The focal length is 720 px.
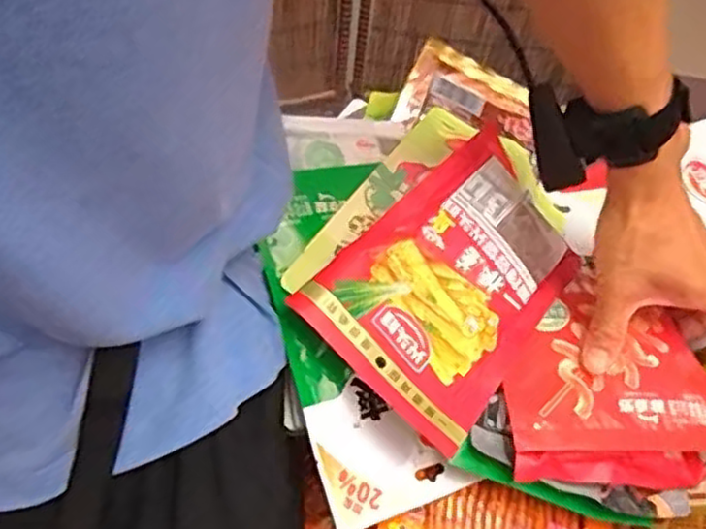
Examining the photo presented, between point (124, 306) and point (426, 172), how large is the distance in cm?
27.4

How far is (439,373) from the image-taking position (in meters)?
0.484

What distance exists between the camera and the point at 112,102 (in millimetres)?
266

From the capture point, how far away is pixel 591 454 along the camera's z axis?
0.476m

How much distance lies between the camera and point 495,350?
0.510 metres

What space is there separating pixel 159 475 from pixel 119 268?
5.61 inches

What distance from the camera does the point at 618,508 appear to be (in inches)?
19.53

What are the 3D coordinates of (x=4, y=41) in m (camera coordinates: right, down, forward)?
(-0.111, -0.071, 0.227)

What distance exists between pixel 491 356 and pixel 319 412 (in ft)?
0.418

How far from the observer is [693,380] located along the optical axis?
0.522 m

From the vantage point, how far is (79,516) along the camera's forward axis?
42.4 centimetres

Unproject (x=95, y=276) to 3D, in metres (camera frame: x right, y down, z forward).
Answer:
(-0.121, 0.006, 0.336)

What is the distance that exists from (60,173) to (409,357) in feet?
0.871

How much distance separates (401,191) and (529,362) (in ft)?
0.510

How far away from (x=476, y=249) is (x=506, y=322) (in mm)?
60

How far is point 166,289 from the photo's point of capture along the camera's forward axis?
0.371 meters

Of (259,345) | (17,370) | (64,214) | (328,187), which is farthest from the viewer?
(328,187)

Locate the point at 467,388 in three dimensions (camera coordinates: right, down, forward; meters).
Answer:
(0.077, 0.084, 0.488)

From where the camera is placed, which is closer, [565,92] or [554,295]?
[565,92]

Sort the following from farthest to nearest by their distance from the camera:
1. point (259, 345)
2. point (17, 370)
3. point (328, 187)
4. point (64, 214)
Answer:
point (328, 187) → point (259, 345) → point (17, 370) → point (64, 214)

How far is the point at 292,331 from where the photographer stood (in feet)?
1.569

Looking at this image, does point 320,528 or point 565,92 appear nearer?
point 565,92

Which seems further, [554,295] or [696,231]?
[554,295]
